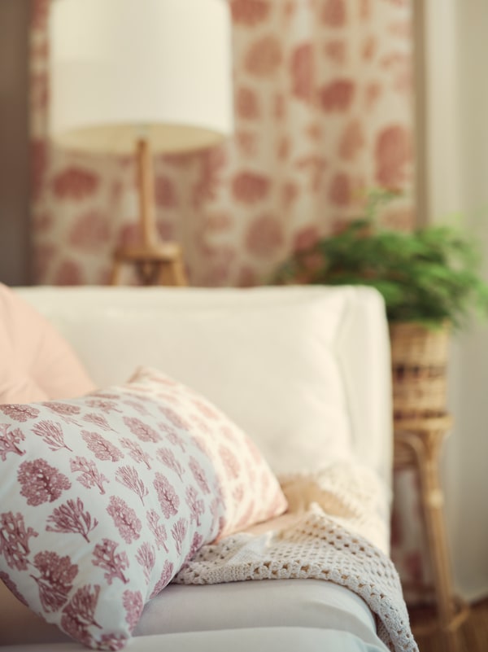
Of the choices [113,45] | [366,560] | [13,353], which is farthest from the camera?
[113,45]

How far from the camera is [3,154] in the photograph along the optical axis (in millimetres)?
2574

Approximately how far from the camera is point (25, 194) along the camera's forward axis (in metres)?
2.58

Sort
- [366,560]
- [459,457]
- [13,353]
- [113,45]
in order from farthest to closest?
1. [459,457]
2. [113,45]
3. [13,353]
4. [366,560]

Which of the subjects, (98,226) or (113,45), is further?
(98,226)

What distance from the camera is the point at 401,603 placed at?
34.3 inches

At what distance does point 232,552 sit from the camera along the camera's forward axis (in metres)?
0.93

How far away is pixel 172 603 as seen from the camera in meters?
0.82

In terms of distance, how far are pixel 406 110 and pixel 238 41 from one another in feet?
1.82

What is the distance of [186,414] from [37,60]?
177 cm

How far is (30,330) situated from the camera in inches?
48.1

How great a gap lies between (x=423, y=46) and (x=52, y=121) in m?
1.06

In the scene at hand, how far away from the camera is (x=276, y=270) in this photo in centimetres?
237

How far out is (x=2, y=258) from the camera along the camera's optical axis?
256cm

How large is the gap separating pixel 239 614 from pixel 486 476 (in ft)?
5.17

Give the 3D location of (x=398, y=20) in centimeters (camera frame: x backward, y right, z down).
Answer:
(-221, 42, -84)

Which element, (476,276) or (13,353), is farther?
(476,276)

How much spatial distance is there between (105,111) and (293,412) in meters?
0.84

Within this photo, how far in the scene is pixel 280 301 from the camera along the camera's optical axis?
1647 mm

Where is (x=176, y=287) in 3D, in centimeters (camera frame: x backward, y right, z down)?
(-182, -15, -9)

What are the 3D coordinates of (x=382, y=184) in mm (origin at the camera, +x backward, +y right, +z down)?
(-2264, 390, -398)

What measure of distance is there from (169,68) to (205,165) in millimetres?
633

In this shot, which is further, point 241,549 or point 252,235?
point 252,235
